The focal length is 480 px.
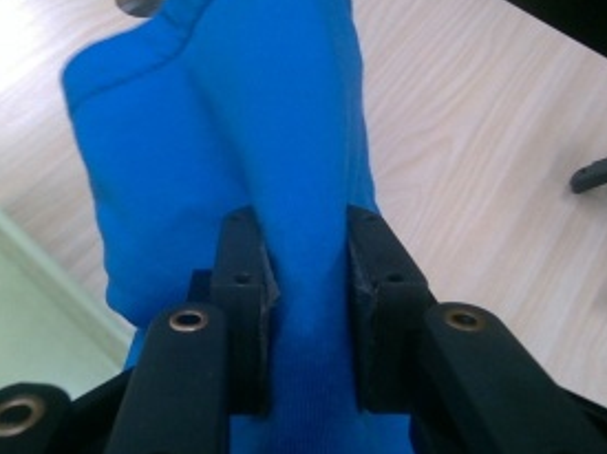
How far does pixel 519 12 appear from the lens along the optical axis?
481 mm

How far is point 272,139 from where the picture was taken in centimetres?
9.2

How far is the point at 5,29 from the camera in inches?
13.78

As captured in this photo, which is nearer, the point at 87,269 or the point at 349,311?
the point at 349,311

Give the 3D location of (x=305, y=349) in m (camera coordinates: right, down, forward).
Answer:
(0.000, 0.022, 0.087)

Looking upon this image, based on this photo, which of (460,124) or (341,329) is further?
(460,124)

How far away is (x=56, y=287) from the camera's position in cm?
21.6

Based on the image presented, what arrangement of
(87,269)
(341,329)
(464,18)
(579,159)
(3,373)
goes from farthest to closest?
(464,18) → (579,159) → (87,269) → (3,373) → (341,329)

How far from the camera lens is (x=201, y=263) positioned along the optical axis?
4.91 inches

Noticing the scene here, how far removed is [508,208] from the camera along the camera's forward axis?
36.9 cm

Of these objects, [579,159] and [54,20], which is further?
[579,159]

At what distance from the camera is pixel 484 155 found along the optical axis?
0.388 meters

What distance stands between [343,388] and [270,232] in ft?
0.103

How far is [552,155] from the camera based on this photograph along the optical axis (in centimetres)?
40.2

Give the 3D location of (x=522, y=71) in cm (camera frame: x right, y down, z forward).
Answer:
(19.2, -13.9, 44.1)

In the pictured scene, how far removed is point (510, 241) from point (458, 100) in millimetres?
129

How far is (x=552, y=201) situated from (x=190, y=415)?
0.385 meters

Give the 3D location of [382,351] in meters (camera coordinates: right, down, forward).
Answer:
(0.013, 0.020, 0.080)

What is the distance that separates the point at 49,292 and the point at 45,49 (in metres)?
0.207

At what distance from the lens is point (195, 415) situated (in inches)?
2.08

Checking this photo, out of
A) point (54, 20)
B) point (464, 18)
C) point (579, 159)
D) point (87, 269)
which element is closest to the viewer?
point (87, 269)

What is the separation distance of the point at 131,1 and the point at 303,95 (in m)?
0.385
